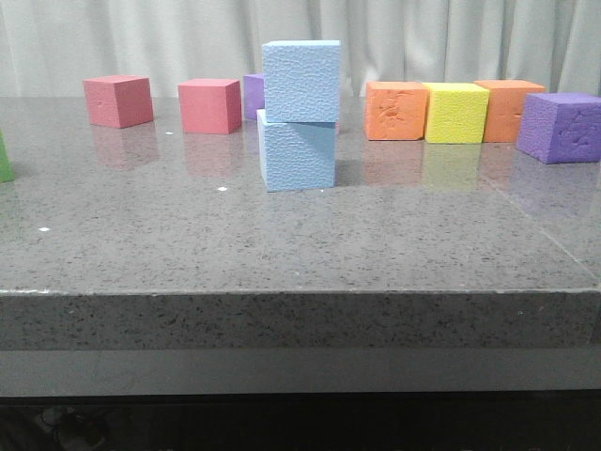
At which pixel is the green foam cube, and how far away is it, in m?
(7, 173), 0.417 m
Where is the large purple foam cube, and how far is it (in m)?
(556, 127), 0.443 m
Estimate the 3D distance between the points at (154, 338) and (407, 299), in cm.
14.6
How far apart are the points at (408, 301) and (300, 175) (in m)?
0.171
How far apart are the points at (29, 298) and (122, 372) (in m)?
0.078
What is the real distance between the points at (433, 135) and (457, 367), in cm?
30.3
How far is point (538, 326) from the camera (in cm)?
26.2
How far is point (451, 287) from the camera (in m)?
0.257
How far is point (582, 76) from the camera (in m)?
0.824
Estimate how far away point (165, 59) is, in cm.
84.4
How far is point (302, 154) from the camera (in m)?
0.386
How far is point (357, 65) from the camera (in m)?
0.854
